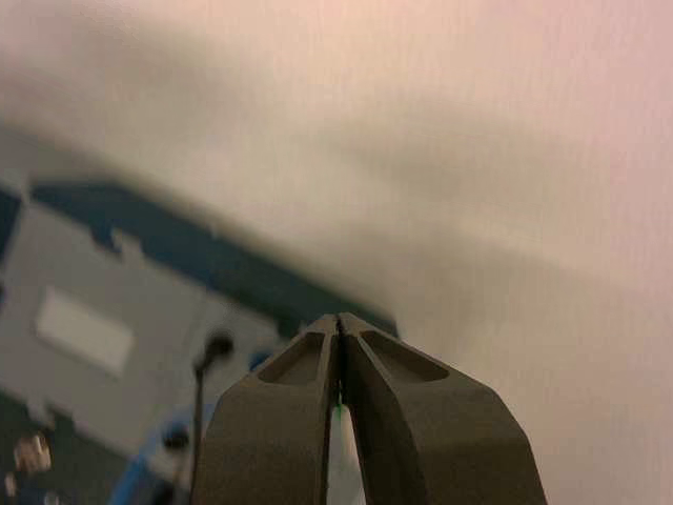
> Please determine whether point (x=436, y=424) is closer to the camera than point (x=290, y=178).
Yes.
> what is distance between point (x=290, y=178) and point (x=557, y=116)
16.4 cm.
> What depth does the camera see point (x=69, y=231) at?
28.7 cm.
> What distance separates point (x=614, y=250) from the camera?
28.0 cm.
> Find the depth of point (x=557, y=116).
27.1 cm.
